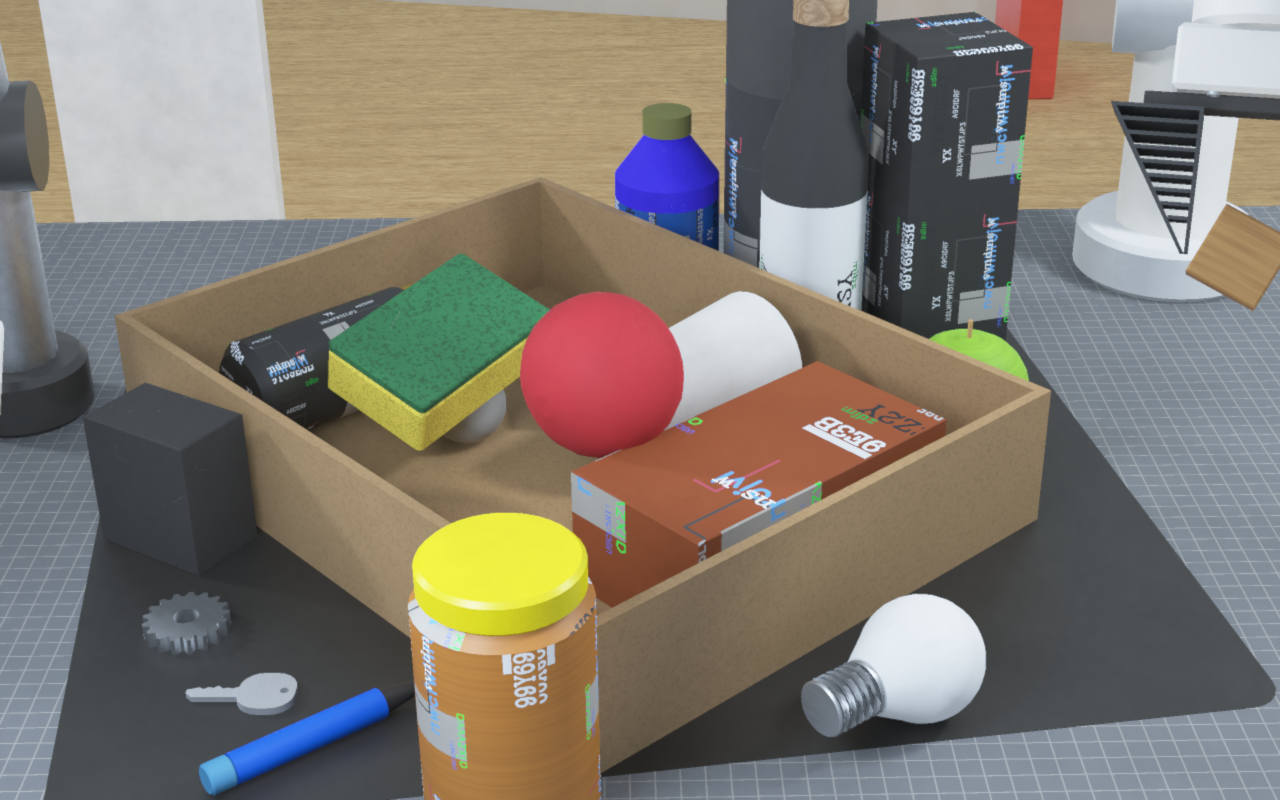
Depth estimate for the bottle at (816,164), please. (in cm) Answer: About 101.8 centimetres.
Depth estimate for point (66,352), please. (in cm) Answer: About 106.0 centimetres.
What's the distance between the bulb at (902,668) and the marker at (302,737)? (in cm) Answer: About 25.5 centimetres.
Estimate the distance from the camera to the jar at (505,661). (in cm) Answer: About 68.2 centimetres.
